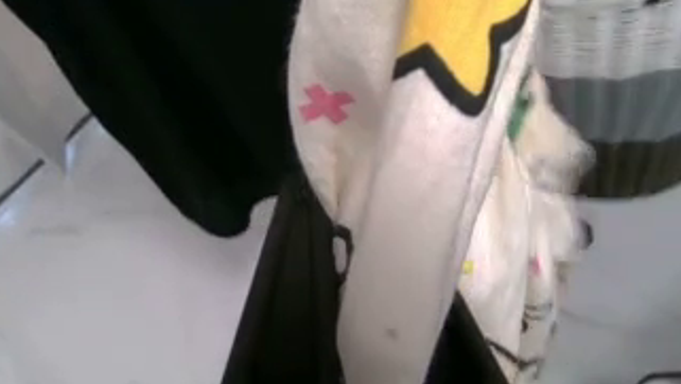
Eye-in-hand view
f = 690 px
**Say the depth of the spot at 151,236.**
134.7cm

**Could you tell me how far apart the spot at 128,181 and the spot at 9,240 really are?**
29.4cm

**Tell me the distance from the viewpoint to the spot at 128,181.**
143.5cm

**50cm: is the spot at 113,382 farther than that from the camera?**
Yes

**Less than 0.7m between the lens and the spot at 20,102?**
No

